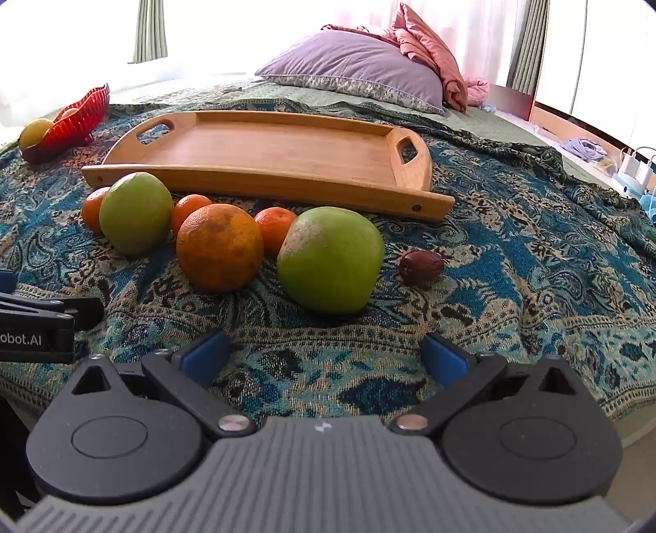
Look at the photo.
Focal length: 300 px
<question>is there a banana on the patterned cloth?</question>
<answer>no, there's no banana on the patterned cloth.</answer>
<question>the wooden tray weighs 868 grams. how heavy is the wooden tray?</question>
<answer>the wooden tray weighs 868 grams.</answer>
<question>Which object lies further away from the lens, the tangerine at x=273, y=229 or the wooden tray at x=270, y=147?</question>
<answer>the wooden tray</answer>
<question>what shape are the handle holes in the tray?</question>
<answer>rounded ovals</answer>
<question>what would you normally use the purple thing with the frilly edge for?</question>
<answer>it's a pillow, normally used for resting your head on.</answer>
